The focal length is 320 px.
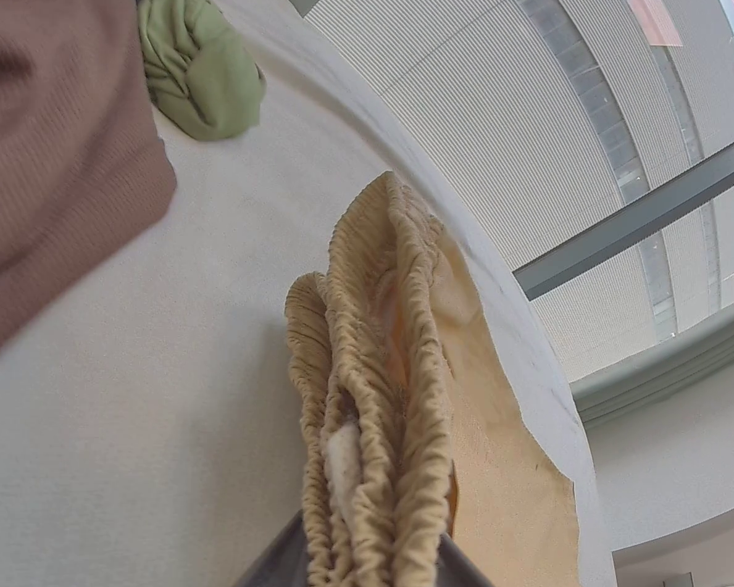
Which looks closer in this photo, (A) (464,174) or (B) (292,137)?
(B) (292,137)

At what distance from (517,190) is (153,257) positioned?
4.423 ft

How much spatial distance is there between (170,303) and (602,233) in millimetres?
1565

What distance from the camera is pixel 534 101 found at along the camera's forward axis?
1.00m

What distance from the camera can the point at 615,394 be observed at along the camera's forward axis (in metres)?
1.43

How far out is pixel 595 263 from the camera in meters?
1.21

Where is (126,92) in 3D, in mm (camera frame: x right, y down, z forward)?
(-105, -95, 111)

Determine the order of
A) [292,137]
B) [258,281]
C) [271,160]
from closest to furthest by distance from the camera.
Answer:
1. [258,281]
2. [271,160]
3. [292,137]

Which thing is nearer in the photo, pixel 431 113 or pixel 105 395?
pixel 105 395

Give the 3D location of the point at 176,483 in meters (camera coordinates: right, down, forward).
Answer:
(-0.057, 0.055, 0.075)

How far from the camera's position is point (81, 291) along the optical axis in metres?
0.08

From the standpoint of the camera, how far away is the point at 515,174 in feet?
3.83

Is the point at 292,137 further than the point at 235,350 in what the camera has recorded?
Yes

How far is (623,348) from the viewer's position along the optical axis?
4.633 feet

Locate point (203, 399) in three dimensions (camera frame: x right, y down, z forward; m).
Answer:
(-0.056, 0.035, 0.097)

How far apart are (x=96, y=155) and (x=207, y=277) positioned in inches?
2.57

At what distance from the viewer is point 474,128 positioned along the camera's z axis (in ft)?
3.56

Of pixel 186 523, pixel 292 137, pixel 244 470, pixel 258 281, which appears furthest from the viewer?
pixel 292 137

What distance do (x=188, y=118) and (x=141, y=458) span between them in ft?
0.58

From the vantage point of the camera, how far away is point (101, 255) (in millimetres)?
91

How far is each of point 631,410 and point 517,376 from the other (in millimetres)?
1730

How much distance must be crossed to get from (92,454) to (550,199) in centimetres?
148.2

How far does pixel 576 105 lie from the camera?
3.226 feet
